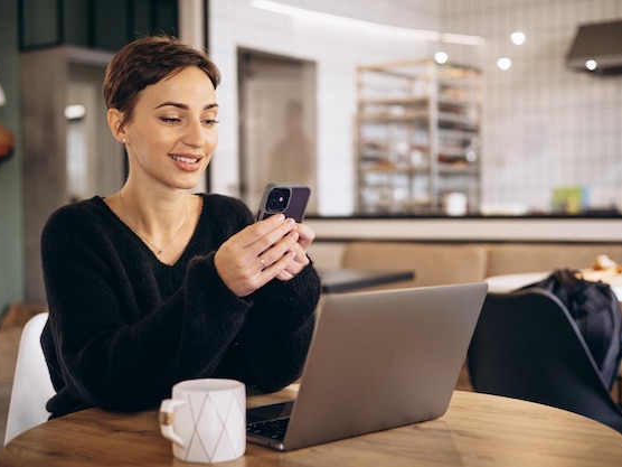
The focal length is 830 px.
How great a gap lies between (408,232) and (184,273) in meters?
3.50

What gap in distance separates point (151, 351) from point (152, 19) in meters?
5.46

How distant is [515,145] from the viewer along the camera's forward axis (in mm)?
7512

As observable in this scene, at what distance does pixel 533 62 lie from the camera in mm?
7441

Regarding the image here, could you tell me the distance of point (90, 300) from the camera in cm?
122

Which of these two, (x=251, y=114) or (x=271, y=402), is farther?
(x=251, y=114)

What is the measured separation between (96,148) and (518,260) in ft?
11.4

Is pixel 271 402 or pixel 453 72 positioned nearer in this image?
pixel 271 402

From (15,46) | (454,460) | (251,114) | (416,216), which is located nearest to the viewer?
(454,460)

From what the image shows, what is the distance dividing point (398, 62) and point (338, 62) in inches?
20.4

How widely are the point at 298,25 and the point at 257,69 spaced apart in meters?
0.50

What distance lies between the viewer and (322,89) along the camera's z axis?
6.91 metres

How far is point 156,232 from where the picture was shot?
1436 mm

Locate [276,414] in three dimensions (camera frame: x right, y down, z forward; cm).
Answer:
(-5, 25, 114)

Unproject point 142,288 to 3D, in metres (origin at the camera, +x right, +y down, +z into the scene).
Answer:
(-0.28, 0.09, 1.37)

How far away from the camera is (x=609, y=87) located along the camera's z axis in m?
7.01

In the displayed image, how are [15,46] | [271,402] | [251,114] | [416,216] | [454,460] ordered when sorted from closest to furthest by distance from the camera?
[454,460] → [271,402] → [416,216] → [15,46] → [251,114]

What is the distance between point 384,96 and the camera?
24.1 ft

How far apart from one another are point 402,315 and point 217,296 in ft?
0.87

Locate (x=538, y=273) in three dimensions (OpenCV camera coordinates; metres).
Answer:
(1.04, 0.18, 3.75)

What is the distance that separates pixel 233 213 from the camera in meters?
1.58

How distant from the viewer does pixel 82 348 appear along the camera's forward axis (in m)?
1.20

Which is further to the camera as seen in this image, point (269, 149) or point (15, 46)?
point (269, 149)
